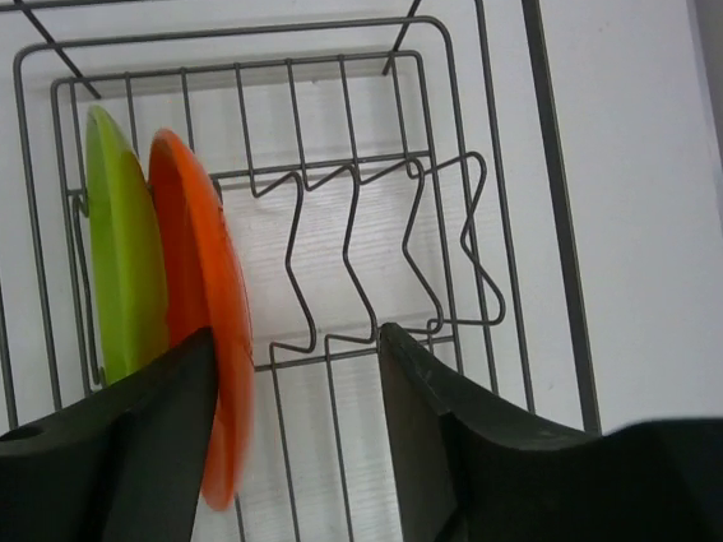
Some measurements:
1. Should a centred tool travel away from or towards the right side of the frame to grab the lime green plate at pixel 126,246?
away from
2. If one sentence says the lime green plate at pixel 126,246 is not left of centre and another says the lime green plate at pixel 126,246 is not right of centre, which sentence is wrong, the first or the second?
the first
